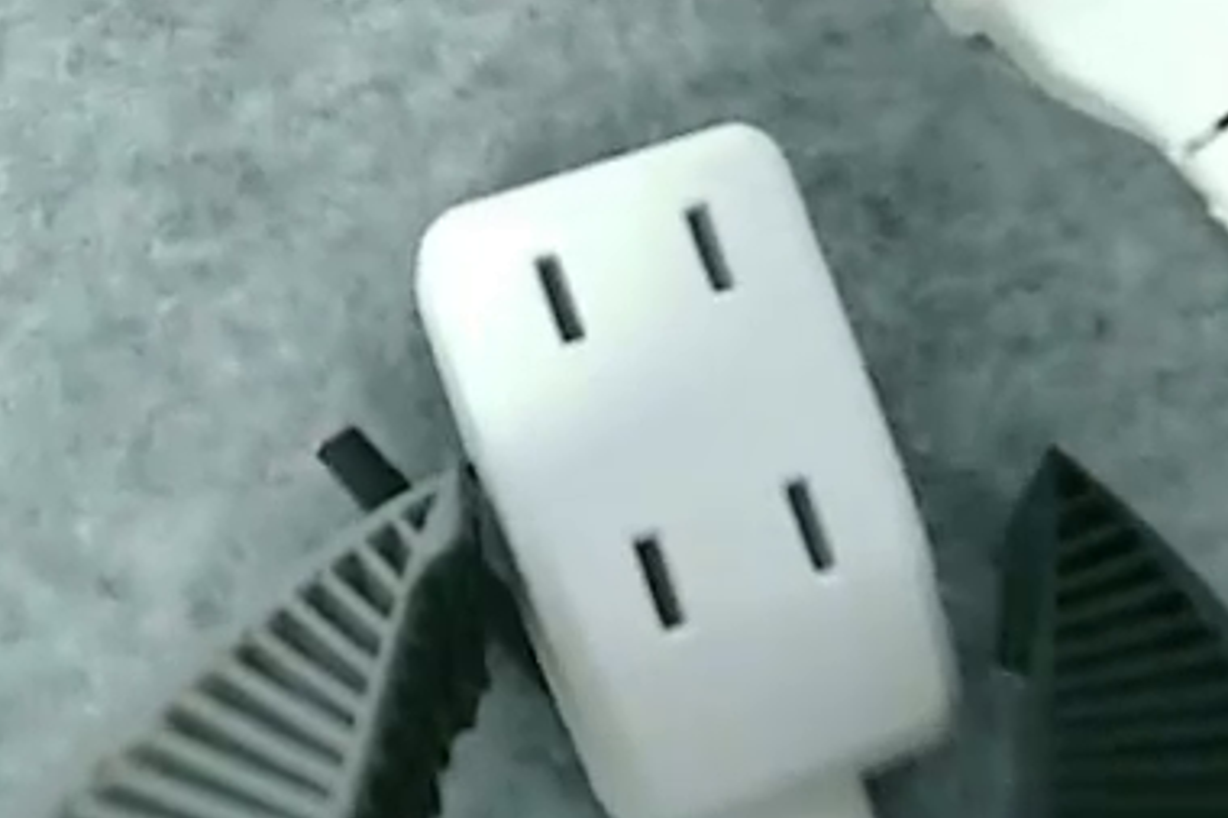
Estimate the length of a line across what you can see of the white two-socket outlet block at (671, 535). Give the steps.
Real size ≈ 3.2 cm
Opposite edges: (522, 588), (897, 456)
Apparent size = √((897 - 522)² + (588 - 456)²) = 398 px
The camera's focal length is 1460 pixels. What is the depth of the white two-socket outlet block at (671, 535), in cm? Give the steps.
Depth = focal length × real size / apparent size = 1460 × 3.2 / 398 = 11.7 cm
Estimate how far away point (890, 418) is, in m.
0.129
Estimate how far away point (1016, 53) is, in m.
0.127
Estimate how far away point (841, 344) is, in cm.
11.9
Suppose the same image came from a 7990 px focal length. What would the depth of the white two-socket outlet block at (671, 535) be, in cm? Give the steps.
Depth = focal length × real size / apparent size = 7990 × 3.2 / 398 = 64.2 cm
